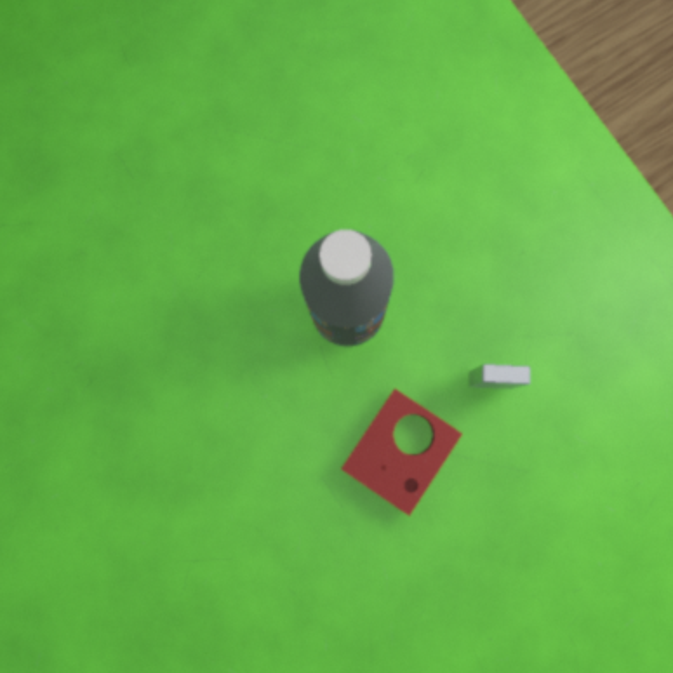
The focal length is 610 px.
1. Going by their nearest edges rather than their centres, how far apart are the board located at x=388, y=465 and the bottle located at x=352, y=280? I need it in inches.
1.8in.
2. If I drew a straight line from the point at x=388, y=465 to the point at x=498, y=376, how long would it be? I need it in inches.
4.5in.
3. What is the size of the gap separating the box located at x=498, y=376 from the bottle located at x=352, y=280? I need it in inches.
3.3in.
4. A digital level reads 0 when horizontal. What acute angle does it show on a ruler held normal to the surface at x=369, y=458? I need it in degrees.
90°.
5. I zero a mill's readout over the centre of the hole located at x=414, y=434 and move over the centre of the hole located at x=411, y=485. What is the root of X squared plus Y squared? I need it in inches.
1.6in.
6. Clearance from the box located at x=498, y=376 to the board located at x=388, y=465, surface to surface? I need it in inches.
1.5in.
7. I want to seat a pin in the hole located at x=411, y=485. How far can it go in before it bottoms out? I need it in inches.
0.5in.
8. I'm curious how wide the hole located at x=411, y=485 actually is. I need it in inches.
0.5in.
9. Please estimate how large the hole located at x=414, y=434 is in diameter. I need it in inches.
1.3in.
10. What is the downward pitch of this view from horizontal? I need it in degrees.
81°.
